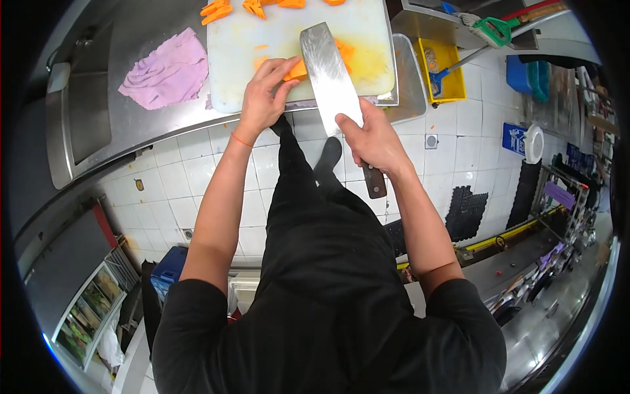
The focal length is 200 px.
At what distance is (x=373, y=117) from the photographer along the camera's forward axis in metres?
0.28

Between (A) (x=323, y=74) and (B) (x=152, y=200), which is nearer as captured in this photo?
(A) (x=323, y=74)

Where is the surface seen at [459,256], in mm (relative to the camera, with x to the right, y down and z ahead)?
(1286, 601, 1428)

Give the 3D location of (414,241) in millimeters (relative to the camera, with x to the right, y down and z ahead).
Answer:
(173, 93, 327)

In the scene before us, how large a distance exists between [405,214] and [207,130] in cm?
130.3

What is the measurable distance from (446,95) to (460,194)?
35.60 inches

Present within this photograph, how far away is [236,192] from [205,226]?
0.09 metres

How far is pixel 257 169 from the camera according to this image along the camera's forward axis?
1.33 meters

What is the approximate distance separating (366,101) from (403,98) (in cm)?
76.1

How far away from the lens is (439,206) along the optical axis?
1.47 metres

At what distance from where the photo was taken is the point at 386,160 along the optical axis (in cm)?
28.3

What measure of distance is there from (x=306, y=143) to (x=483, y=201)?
1782mm

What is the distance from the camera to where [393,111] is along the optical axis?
38.86 inches

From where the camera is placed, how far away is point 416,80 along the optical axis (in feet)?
2.31

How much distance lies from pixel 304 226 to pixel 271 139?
953 mm

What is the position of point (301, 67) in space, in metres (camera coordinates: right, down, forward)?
(-0.030, -0.215, 0.306)

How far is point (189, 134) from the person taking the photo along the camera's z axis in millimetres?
1182

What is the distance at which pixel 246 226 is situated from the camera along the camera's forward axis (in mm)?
1540

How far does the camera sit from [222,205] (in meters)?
0.32
